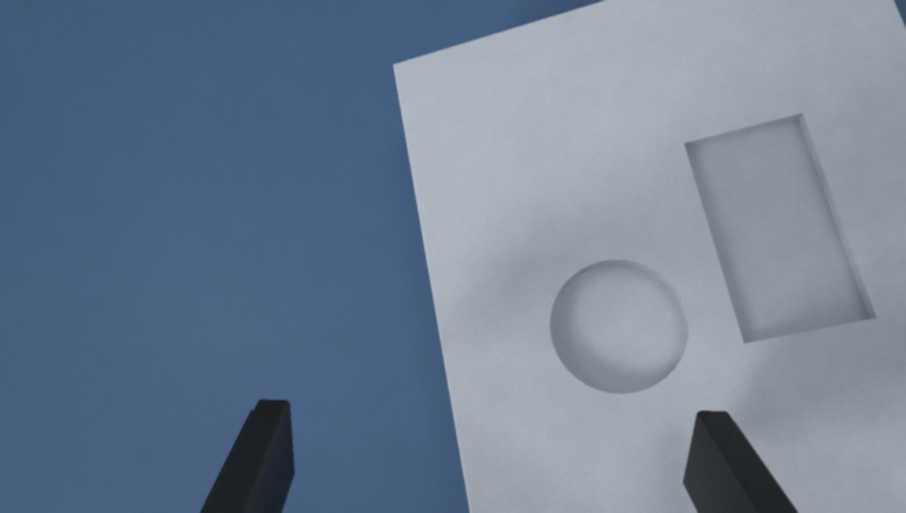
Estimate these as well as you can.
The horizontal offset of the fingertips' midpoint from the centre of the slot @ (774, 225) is 0.070 m.
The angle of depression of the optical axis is 71 degrees.
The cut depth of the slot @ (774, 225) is 0.003 m.
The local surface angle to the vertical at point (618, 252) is 90 degrees.
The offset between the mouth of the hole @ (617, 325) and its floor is 0.005 m.
